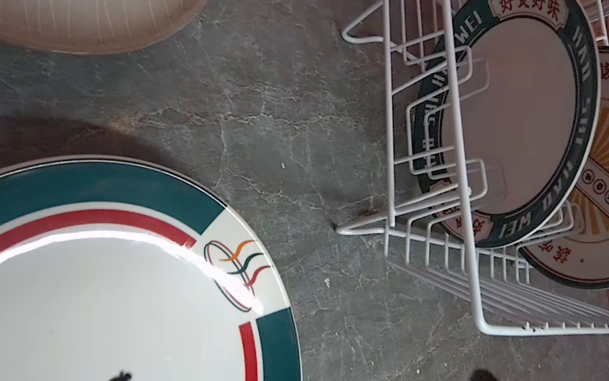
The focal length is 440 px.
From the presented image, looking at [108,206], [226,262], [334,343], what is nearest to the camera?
[108,206]

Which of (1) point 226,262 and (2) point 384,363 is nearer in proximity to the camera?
(1) point 226,262

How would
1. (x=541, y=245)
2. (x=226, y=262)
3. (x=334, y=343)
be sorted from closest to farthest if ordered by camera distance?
(x=226, y=262), (x=334, y=343), (x=541, y=245)

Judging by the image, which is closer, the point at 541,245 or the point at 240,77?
the point at 240,77

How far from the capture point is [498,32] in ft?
1.05

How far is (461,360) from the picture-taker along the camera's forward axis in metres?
0.39

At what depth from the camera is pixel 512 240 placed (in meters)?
0.28

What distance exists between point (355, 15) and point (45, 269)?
11.76 inches

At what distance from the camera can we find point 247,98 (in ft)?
0.93

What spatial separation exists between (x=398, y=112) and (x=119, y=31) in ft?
0.82

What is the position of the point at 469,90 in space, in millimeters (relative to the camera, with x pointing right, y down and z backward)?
(132, -76, -345)

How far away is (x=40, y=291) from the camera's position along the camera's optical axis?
185mm

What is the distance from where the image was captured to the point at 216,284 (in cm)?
23.2

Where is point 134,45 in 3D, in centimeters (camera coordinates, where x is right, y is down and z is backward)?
(-8.4, -6.7, -20.9)

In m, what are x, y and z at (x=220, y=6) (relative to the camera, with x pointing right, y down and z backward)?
(-0.056, -0.114, -0.279)

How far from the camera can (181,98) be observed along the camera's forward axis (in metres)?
0.25

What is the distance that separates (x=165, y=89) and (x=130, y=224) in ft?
0.26

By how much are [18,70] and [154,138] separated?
2.72 inches

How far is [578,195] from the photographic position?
0.41 m

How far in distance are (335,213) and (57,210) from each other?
18.7 centimetres

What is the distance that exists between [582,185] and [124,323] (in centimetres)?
39.6

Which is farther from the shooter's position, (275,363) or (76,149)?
(275,363)

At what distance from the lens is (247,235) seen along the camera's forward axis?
0.23 meters
